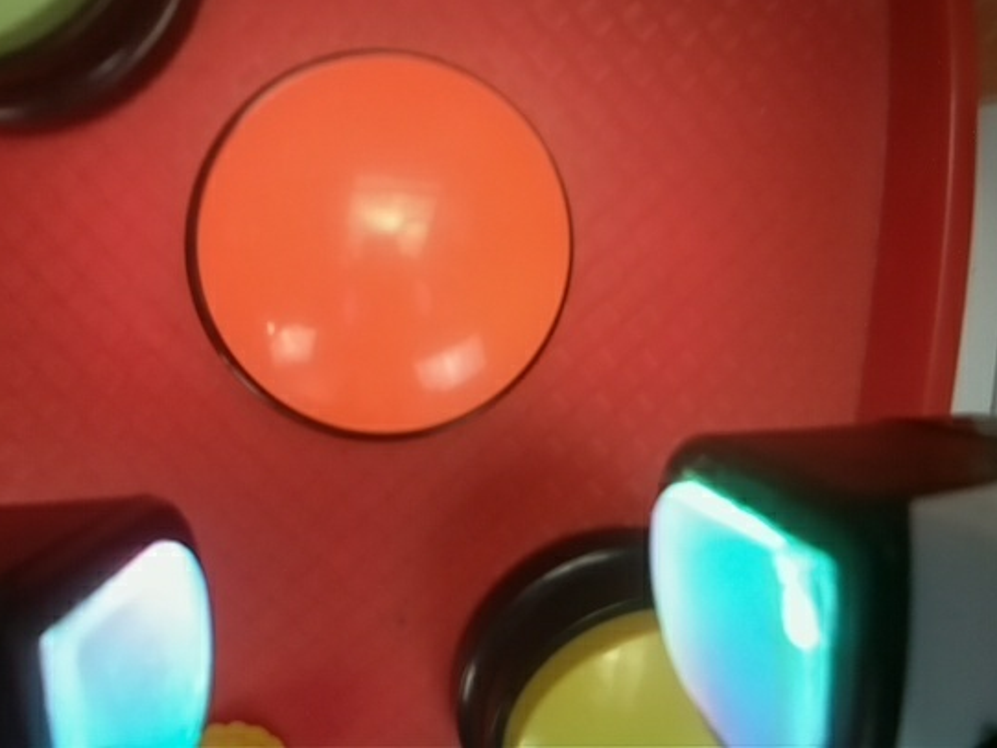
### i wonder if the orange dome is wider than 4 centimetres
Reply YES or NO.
YES

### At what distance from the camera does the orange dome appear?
It's about 11.8 centimetres away.

